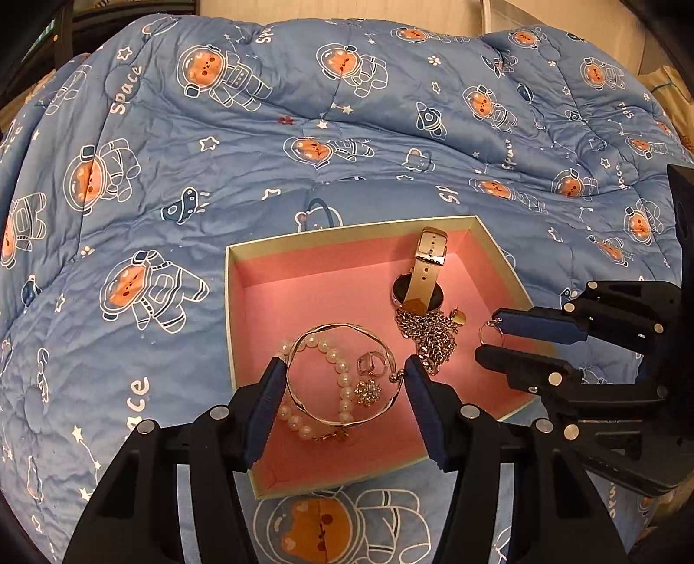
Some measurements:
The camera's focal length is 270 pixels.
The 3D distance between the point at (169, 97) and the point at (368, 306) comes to 13.5 inches.
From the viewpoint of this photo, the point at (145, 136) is 8.1 inches away.
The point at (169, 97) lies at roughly 8.0 inches from the camera.
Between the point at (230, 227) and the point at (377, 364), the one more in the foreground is the point at (377, 364).
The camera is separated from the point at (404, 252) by 8.4 inches.
